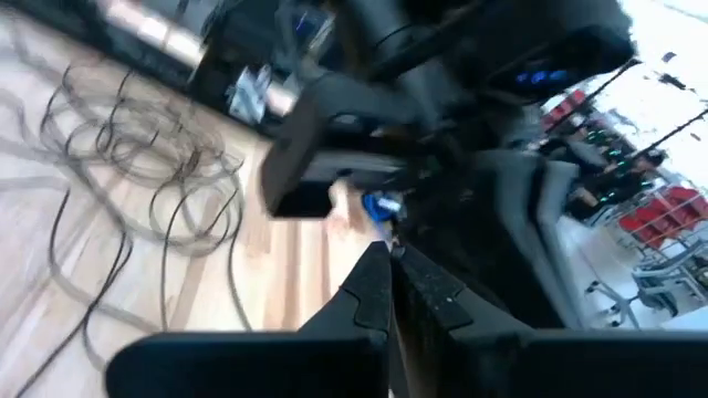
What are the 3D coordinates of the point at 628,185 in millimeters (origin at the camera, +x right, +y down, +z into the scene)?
(2443, -97, 3112)

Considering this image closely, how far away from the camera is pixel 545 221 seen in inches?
5.71

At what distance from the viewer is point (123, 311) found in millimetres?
296

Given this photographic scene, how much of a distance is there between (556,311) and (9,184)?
41.2cm

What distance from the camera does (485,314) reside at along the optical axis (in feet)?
0.203

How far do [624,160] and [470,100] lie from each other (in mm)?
3837

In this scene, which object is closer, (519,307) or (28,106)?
(519,307)

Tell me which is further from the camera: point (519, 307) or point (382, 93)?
point (519, 307)

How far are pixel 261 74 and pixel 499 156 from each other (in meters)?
0.495

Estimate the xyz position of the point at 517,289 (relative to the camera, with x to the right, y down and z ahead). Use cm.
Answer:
(6.1, 3.4, 13.1)

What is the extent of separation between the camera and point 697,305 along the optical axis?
3426 mm

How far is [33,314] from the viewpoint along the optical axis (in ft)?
0.848

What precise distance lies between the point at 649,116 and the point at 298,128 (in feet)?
13.182

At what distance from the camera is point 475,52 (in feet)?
0.460

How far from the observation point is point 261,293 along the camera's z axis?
1.283 ft

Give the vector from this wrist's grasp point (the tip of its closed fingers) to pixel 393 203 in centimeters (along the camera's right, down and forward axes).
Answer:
(6.1, -0.5, 52.1)

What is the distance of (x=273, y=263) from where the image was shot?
42.9cm

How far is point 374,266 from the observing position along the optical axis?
0.270 feet

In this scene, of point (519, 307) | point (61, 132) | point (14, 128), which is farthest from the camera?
point (61, 132)

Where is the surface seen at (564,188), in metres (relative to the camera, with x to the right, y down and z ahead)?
(0.095, -0.003, 0.158)

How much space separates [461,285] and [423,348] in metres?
0.015

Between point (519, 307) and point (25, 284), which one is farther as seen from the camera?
point (25, 284)

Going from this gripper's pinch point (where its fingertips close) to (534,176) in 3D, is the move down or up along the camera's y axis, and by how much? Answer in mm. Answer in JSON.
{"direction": "up", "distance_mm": 27}

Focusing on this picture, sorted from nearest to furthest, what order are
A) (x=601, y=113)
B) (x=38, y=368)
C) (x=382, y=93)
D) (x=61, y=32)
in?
(x=382, y=93), (x=38, y=368), (x=61, y=32), (x=601, y=113)

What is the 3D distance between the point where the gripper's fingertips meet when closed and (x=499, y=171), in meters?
0.054

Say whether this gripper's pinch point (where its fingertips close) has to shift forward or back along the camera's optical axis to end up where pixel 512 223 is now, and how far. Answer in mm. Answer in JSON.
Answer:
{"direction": "forward", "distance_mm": 21}

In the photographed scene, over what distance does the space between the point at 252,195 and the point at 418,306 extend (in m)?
0.437
